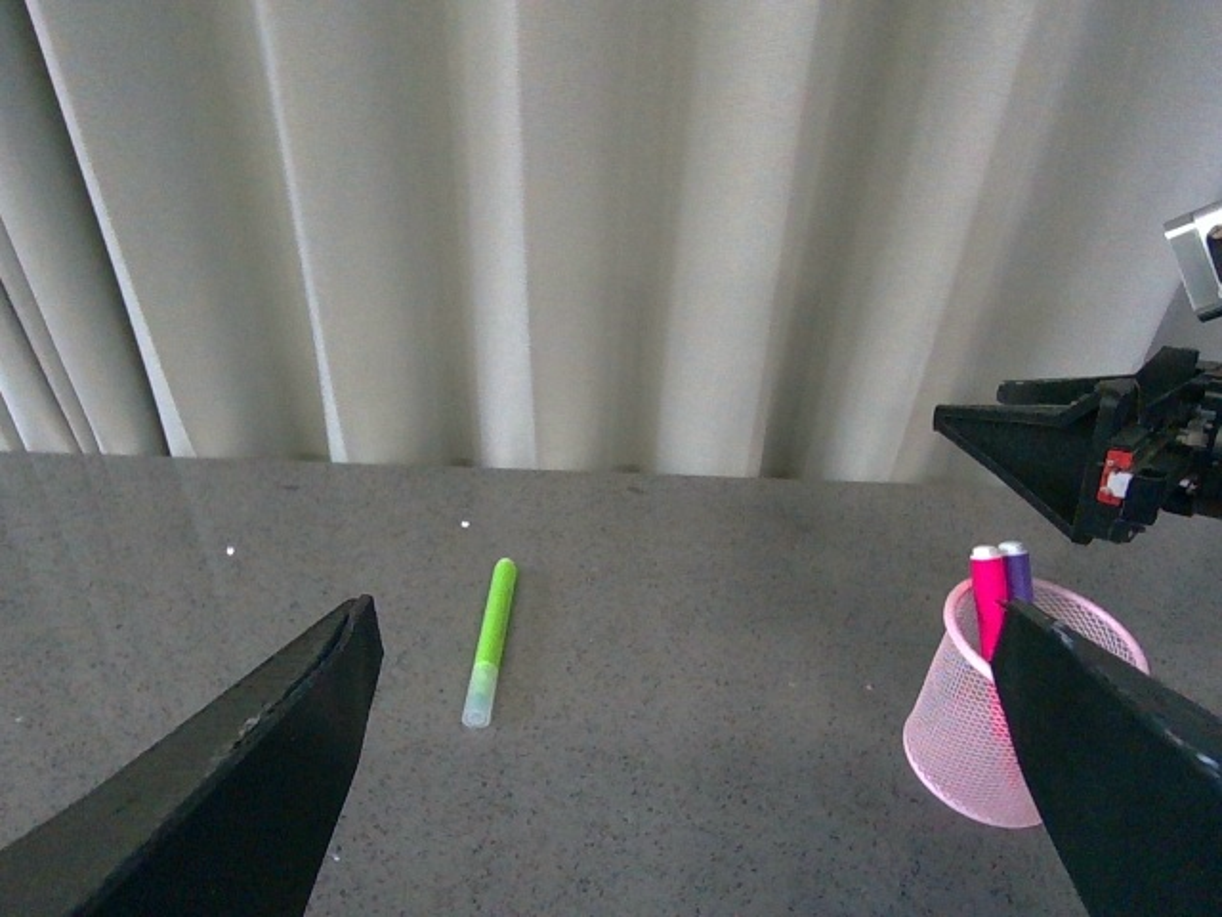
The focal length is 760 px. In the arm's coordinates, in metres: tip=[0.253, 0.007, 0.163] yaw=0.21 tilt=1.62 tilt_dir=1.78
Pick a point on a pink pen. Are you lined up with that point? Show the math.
Pink pen: at (990, 593)
Spot straight below the gripper: below the picture
Gap right in the picture ≈ 0.176 m
Gap up in the picture ≈ 0.213 m
Picture right, in the arm's axes = (cos(yaw), sin(yaw)) = (cos(0.21), sin(0.21)) = (0.978, 0.208)
Picture up, in the arm's axes = (-sin(yaw), cos(yaw)) = (-0.208, 0.978)
Move = gap right * picture right + gap up * picture up = 0.176 * (0.978, 0.208) + 0.213 * (-0.208, 0.978) = (0.128, 0.245) m
Target = tip + move = (0.253, 0.007) + (0.128, 0.245) = (0.381, 0.252) m
Length of the move = sqrt(0.128^2 + 0.245^2) = 0.276 m
Lined up (within 0.02 m)? 0.276 >= 0.02, so no
